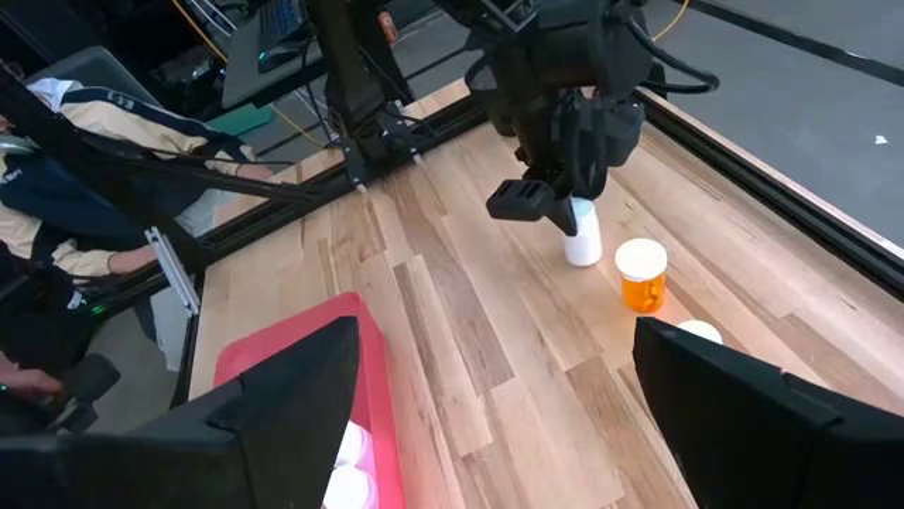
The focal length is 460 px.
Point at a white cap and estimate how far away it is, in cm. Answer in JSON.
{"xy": [641, 259], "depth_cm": 41.8}
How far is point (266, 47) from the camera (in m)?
1.20
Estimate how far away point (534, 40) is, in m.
0.34
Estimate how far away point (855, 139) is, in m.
1.51
